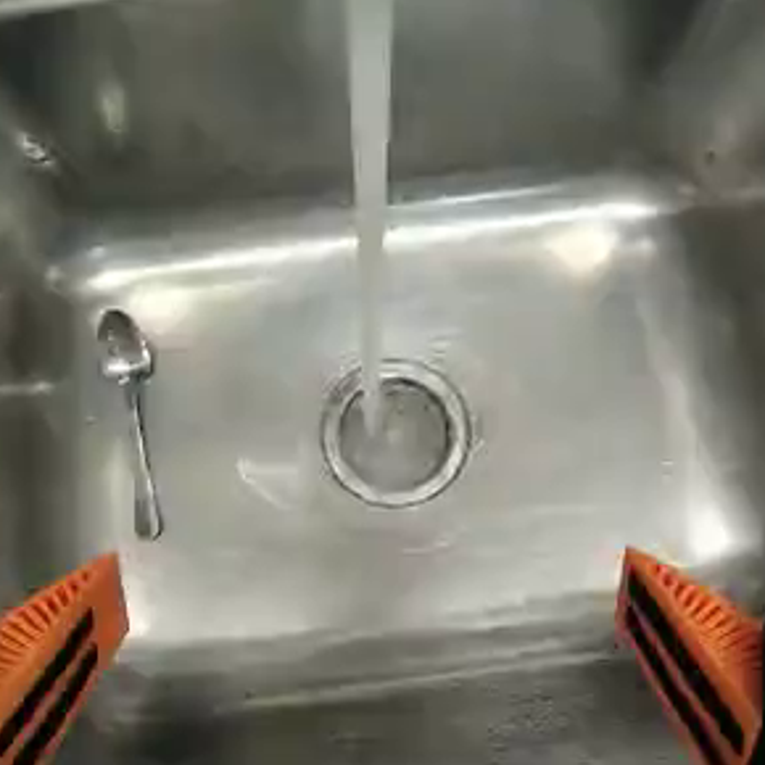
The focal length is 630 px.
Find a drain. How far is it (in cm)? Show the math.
Position in the image: (407, 462)
Opposite edges: (323, 435), (470, 435)
Size in pixels = 470 - 323 = 147 px
Actual size ≈ 11.4 cm
Depth = focal length · actual size / size in pixels = 630 · 11.4 / 147 = 48.9 cm
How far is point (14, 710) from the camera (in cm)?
12.8
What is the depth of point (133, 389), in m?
0.481
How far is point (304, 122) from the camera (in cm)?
40.0
